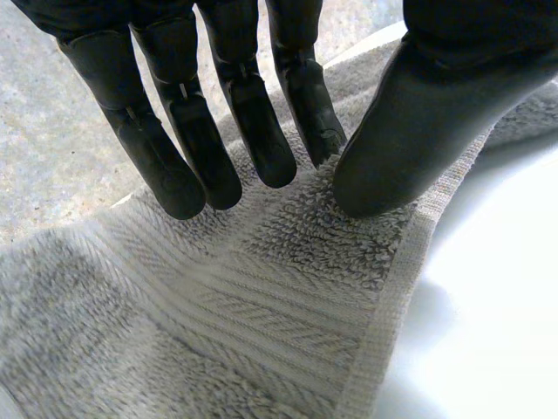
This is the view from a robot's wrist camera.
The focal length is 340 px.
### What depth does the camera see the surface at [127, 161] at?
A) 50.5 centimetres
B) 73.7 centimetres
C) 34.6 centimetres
A

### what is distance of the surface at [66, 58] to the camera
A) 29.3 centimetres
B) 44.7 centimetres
B

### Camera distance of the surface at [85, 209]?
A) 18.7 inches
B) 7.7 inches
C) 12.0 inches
A

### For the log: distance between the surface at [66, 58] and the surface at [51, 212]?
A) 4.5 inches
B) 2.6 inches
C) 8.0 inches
C

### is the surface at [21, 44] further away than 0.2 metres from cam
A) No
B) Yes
B

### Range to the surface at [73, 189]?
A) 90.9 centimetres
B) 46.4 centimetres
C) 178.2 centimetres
B

